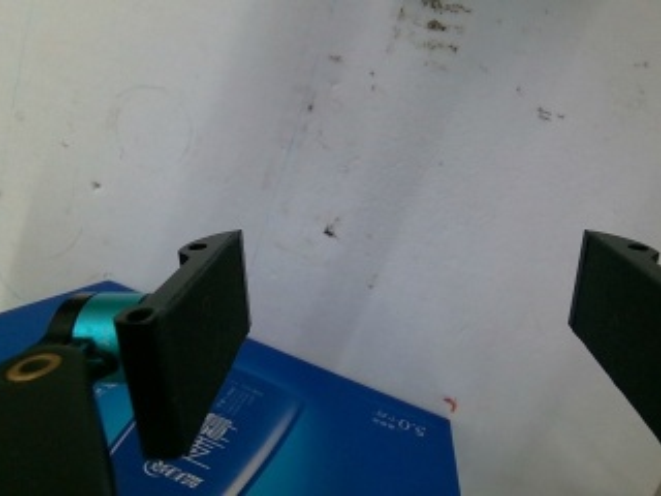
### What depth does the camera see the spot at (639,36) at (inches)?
I'd estimate 9.3 in.

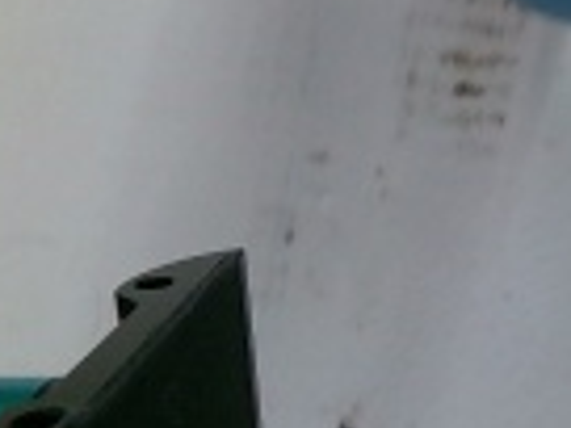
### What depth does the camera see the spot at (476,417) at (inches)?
I'd estimate 13.2 in.

